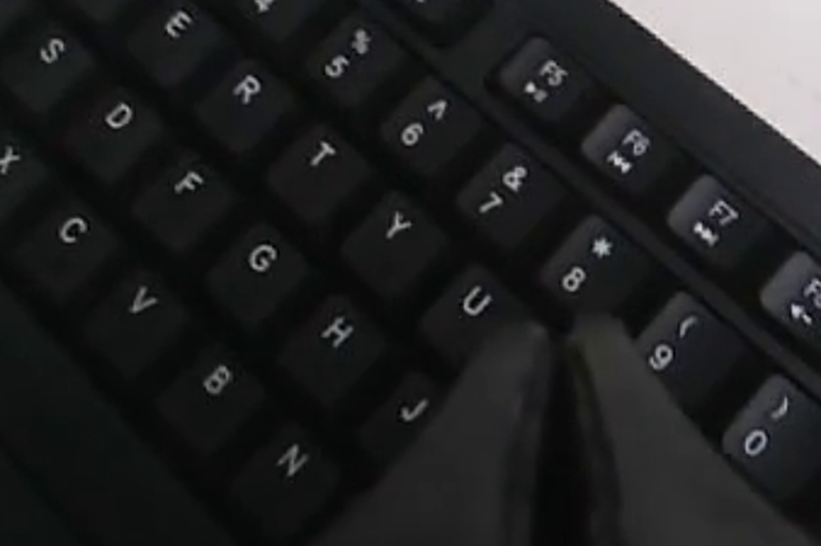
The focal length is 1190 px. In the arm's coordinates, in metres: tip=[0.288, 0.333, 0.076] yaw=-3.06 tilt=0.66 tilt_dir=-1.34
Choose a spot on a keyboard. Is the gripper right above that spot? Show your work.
Keyboard: pixel (183, 122)
Going straight down, the gripper lands at: (585, 477)
Error right in the picture ≈ -0.071 m
Error up in the picture ≈ 0.060 m
Picture right, in the arm's axes = (cos(yaw), sin(yaw)) = (cos(-3.06), sin(-3.06)) = (-0.997, -0.082)
Picture up, in the arm's axes = (-sin(yaw), cos(yaw)) = (0.082, -0.997)
Move = error right * picture right + error up * picture up = -0.071 * (-0.997, -0.082) + 0.060 * (0.082, -0.997) = (0.076, -0.054) m
New position = tip + move = (0.288, 0.333) + (0.076, -0.054) = (0.364, 0.279) m
Distance to move = sqrt(0.076^2 + (-0.054)^2) = 0.093 m
Lined up (within 0.02 m)? 0.093 >= 0.02, so no
